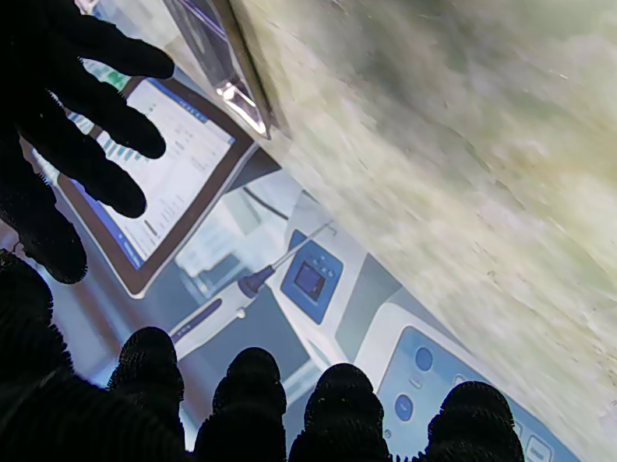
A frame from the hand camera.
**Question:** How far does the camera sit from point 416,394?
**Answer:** Close to 60.7 centimetres.

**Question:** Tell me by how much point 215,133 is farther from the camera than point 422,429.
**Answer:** Point 215,133 is farther by 24.6 centimetres.

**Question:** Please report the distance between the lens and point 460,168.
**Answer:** It's about 22.9 centimetres away.

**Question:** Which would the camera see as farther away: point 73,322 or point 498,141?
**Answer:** Point 73,322 is more distant.

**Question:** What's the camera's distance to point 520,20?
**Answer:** Its depth is about 14.4 centimetres.

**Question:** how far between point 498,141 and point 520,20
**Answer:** Best guess: 5.8 centimetres.

